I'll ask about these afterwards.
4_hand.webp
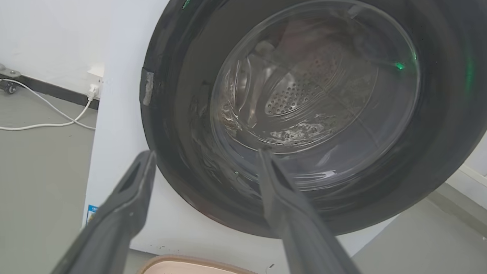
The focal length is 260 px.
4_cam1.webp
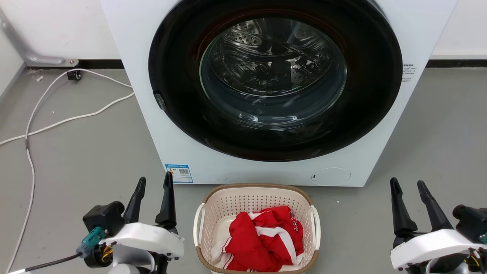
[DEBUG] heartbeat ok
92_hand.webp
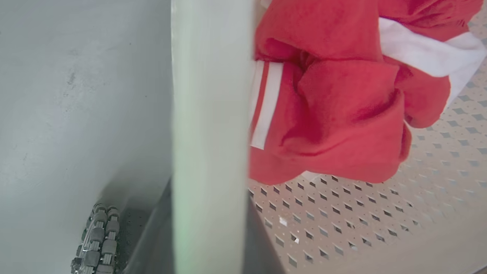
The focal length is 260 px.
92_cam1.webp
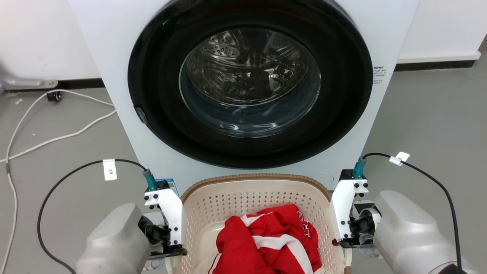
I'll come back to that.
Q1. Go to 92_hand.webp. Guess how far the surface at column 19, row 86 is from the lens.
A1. Roughly 14.4 in.

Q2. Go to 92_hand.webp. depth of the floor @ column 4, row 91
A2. Maybe 14.1 in.

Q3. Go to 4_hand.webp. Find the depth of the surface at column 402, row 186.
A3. Approximately 17.5 in.

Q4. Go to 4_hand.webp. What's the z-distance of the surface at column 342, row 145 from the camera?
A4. 19.1 in.

